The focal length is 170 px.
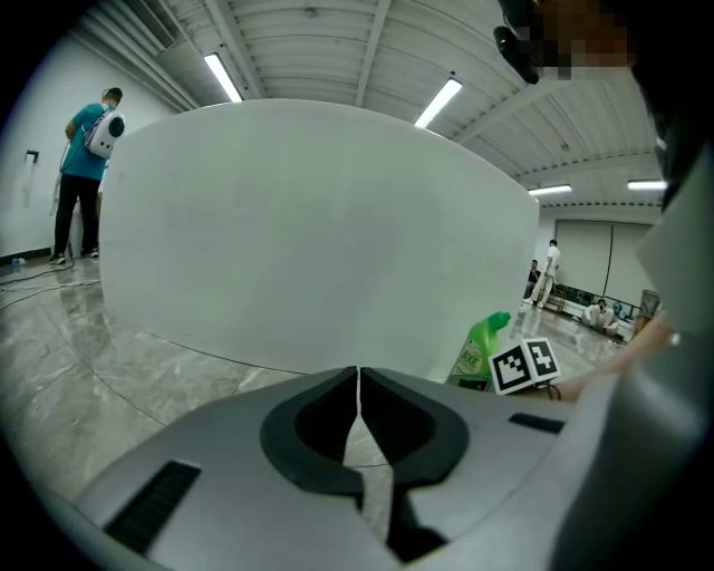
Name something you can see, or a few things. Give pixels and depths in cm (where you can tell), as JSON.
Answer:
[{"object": "bottle", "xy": [481, 351], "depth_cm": 25.4}, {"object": "teal shirt", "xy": [80, 168]}]

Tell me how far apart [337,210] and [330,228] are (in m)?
0.033

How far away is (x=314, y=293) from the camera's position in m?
0.306

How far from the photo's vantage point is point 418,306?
345 millimetres

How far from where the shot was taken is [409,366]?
38.9 cm

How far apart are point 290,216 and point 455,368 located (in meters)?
0.422

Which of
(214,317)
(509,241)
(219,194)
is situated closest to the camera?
(219,194)

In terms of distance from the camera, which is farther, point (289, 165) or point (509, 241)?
point (509, 241)

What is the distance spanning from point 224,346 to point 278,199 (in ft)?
1.079

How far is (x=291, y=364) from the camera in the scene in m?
0.339

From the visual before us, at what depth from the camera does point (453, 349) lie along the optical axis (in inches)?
15.71

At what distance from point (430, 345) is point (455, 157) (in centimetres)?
43.0

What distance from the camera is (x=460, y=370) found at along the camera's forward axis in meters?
0.279

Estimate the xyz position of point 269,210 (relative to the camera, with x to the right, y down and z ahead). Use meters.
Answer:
(-0.148, -0.129, 0.257)

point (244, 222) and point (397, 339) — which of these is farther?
point (397, 339)

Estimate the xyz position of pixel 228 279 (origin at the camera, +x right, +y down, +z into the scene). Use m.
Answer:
(-0.241, -0.011, 0.274)

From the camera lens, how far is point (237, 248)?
0.264 m

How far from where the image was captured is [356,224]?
28.4 cm
